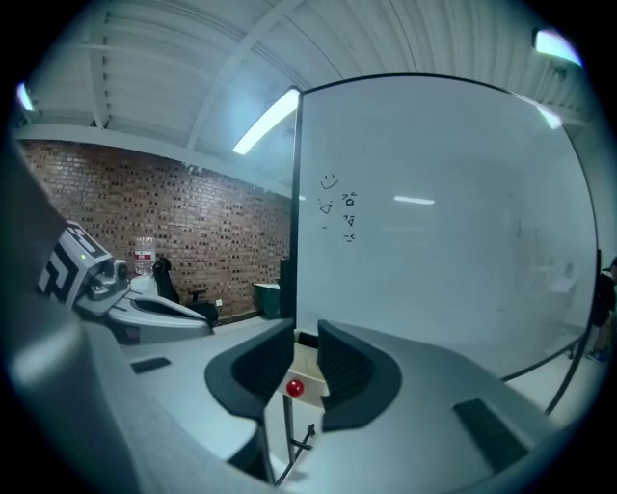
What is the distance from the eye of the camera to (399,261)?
25.4cm

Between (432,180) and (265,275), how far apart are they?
9.296 feet

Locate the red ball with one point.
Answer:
(294, 388)

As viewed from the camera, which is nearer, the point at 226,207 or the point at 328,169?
the point at 328,169

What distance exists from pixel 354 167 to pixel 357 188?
0.054m

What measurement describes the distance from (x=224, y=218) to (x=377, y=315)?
99.87 inches

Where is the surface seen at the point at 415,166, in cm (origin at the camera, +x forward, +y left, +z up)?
(24.9, -23.0, 16.8)

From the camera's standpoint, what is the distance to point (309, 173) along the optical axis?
341 mm

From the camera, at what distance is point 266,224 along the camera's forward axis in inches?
111.78

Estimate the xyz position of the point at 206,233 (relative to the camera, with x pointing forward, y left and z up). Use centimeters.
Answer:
(196.7, 156.7, 16.6)

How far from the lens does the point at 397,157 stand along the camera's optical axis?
0.265 metres

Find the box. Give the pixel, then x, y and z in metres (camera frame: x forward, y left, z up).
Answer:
(307,365), at (0.238, 0.004, -0.236)

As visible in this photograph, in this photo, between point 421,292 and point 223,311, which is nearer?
point 421,292

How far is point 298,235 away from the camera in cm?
33.9

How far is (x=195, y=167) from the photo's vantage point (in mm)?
1803

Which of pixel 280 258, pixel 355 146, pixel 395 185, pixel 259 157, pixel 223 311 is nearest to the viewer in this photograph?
pixel 395 185

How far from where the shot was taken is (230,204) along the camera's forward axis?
90.05 inches

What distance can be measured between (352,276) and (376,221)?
0.399ft

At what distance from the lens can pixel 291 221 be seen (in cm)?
35.0
